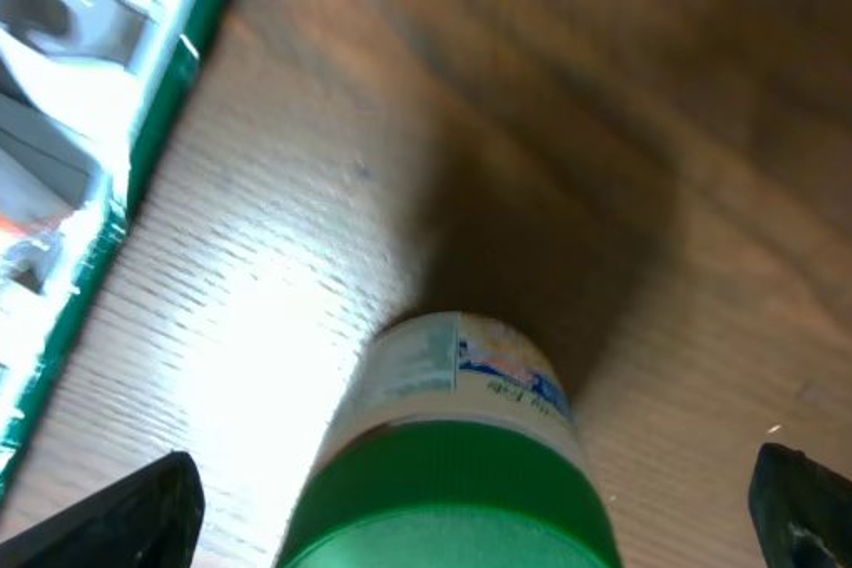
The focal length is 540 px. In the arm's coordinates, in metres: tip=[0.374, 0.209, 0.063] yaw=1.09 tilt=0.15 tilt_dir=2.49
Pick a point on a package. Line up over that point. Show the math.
Package: at (67, 72)
Spot straight below the gripper: (464, 497)
Gap right in the image ≈ -0.093 m
Gap up in the image ≈ 0.076 m
Image right, in the arm's axes = (cos(yaw), sin(yaw)) = (cos(1.09), sin(1.09)) = (0.462, 0.887)
Image up, in the arm's axes = (-sin(yaw), cos(yaw)) = (-0.887, 0.462)
Move = gap right · image right + gap up · image up = -0.093 · (0.462, 0.887) + 0.076 · (-0.887, 0.462) = (-0.110, -0.047) m
Goal = tip + move = (0.374, 0.209) + (-0.110, -0.047) = (0.264, 0.162) m
Length of the move = √((-0.110)² + (-0.047)²) = 0.120 m
Lined up before moving (within 0.02 m)? 0.120 ≥ 0.02, so no
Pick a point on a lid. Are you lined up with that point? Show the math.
Lid: at (446, 515)
Spot straight below the gripper: (464, 497)
Gap right in the image ≈ -0.003 m
Gap up in the image ≈ 0.006 m, ignoring height (the point only appears below the landing spot because of the viewpoint)
Image right, in the arm's axes = (cos(yaw), sin(yaw)) = (cos(1.09), sin(1.09)) = (0.462, 0.887)
Image up, in the arm's axes = (-sin(yaw), cos(yaw)) = (-0.887, 0.462)
Move = gap right · image right + gap up · image up = -0.003 · (0.462, 0.887) + 0.006 · (-0.887, 0.462) = (-0.007, 0.000) m
Goal = tip + move = (0.374, 0.209) + (-0.007, 0.000) = (0.367, 0.209) m
Length of the move = √((-0.007)² + 0.000²) = 0.007 m
Lined up (within 0.02 m)? 0.007 < 0.02, so yes
